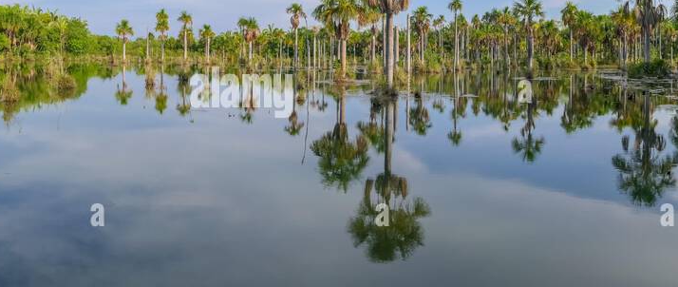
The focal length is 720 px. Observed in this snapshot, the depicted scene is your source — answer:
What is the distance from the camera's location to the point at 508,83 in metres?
58.4

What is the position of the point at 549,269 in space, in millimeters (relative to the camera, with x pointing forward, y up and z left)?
(9936, -1648, -2720)

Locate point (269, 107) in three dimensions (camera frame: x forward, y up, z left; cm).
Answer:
(3323, 165, 324)

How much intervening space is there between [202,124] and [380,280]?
18196 mm

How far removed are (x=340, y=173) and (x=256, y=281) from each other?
325 inches

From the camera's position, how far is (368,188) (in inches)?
602

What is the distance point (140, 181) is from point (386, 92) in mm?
25355

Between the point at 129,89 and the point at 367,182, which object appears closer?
the point at 367,182

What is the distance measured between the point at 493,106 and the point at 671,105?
8.56 m

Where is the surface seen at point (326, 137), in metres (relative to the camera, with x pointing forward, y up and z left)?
(23.31, 0.20, 0.44)

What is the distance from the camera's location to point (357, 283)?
898 centimetres

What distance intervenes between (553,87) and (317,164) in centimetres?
3811

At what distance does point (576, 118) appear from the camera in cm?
3149

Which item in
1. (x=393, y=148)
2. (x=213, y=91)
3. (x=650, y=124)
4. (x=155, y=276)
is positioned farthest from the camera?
(x=213, y=91)

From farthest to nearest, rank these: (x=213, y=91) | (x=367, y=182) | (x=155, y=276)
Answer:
1. (x=213, y=91)
2. (x=367, y=182)
3. (x=155, y=276)

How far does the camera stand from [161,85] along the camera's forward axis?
163ft

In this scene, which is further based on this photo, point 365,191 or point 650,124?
point 650,124

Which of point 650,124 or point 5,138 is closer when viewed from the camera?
point 5,138

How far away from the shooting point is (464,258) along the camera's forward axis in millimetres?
10318

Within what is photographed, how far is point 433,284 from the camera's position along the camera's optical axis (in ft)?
29.8

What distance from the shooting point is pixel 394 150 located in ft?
68.1

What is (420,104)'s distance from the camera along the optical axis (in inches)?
1440

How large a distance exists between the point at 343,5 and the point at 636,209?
39.6m
